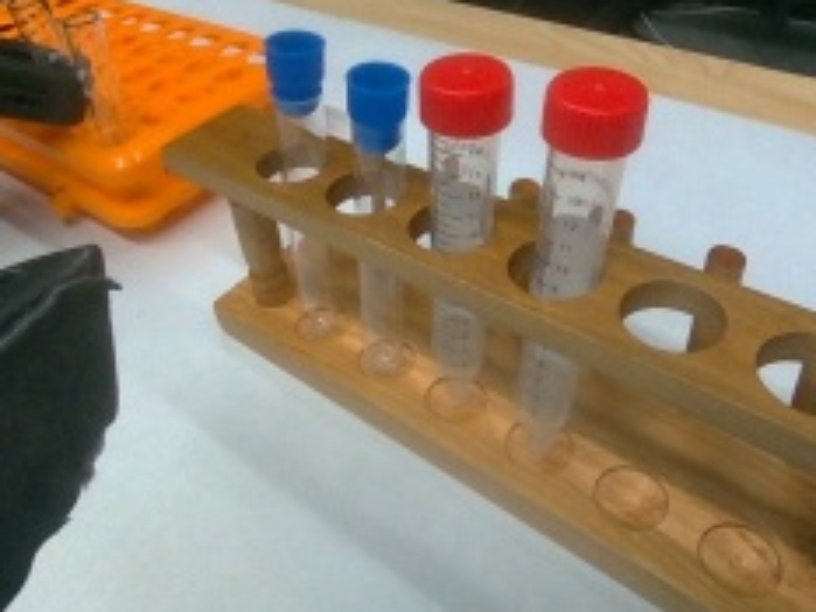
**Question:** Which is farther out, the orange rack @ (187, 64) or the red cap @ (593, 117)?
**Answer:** The orange rack.

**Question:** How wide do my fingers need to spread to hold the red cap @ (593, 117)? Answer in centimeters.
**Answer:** ~2.0 cm.

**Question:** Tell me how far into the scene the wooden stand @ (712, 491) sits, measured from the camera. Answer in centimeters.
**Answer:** ~20.8 cm.

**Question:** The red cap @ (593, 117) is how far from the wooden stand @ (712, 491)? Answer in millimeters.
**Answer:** ~122 mm.

